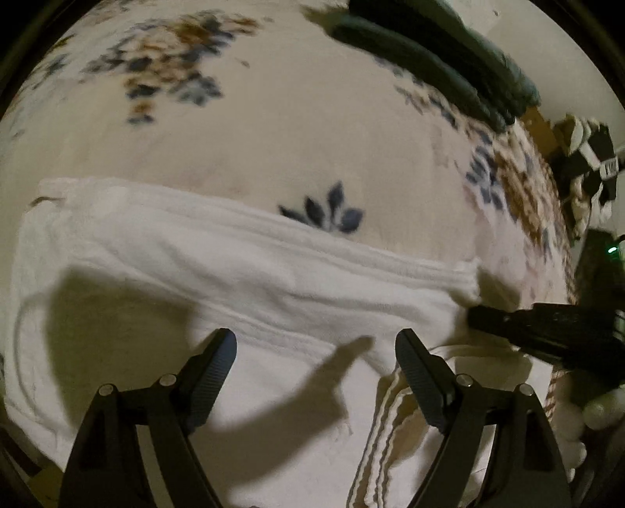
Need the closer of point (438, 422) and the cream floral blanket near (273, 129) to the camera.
point (438, 422)
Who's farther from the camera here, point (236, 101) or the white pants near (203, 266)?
point (236, 101)
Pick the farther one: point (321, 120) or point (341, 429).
point (321, 120)
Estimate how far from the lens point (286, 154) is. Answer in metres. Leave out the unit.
0.126
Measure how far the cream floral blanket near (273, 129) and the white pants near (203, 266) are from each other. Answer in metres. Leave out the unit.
0.090
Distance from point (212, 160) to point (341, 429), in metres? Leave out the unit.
0.162
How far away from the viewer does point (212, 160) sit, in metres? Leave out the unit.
0.112
